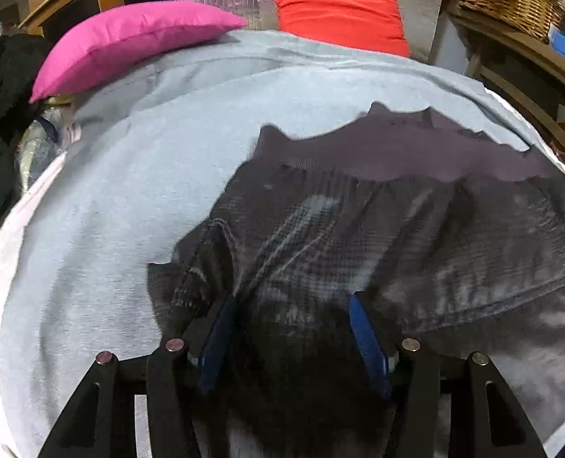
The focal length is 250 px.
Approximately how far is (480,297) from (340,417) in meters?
0.093

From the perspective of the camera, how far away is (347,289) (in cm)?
11.9

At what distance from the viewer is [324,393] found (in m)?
0.093

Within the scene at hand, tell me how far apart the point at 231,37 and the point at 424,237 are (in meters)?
0.506

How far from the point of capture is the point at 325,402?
0.090 metres

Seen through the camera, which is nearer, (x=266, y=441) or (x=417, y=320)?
(x=266, y=441)

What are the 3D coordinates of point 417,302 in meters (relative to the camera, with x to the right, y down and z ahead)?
(0.068, 0.037, 0.109)

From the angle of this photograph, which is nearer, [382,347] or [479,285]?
[382,347]

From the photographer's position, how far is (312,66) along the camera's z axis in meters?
0.392

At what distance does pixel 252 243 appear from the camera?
133 millimetres

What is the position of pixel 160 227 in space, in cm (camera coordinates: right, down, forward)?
(-10.3, -0.1, 19.3)

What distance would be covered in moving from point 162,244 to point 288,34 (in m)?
0.530

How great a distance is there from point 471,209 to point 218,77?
1.363 ft

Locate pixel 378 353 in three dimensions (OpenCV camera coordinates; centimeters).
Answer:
(3.2, 4.2, 7.2)

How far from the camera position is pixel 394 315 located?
109mm

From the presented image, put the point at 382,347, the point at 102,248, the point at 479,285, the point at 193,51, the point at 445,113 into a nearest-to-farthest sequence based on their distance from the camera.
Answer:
the point at 382,347 → the point at 479,285 → the point at 102,248 → the point at 445,113 → the point at 193,51

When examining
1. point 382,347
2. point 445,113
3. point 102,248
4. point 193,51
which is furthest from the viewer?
point 193,51

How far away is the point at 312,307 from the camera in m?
0.117

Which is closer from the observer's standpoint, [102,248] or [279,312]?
[279,312]

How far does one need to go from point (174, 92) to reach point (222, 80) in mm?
87

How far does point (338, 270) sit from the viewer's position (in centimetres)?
12.3

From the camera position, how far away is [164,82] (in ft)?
1.155

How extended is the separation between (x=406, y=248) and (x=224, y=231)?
102 mm
